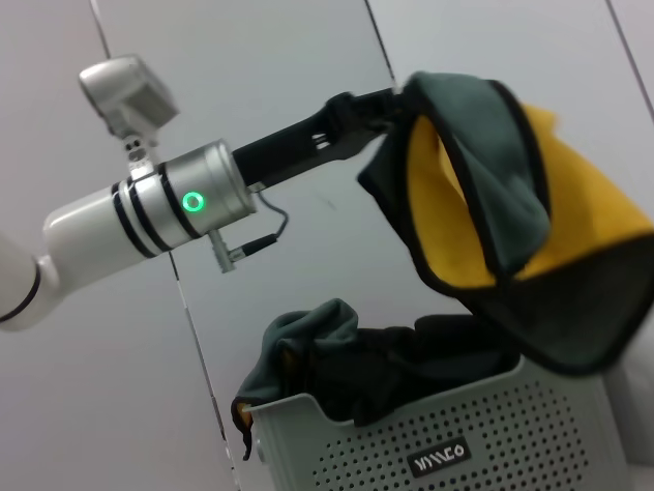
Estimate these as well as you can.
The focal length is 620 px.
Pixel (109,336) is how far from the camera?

80.0 cm

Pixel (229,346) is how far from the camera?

83.1 cm

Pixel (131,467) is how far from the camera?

78.0 cm

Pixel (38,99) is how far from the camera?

82.7 cm

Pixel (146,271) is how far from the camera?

82.3 cm

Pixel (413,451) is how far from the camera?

58.4 cm

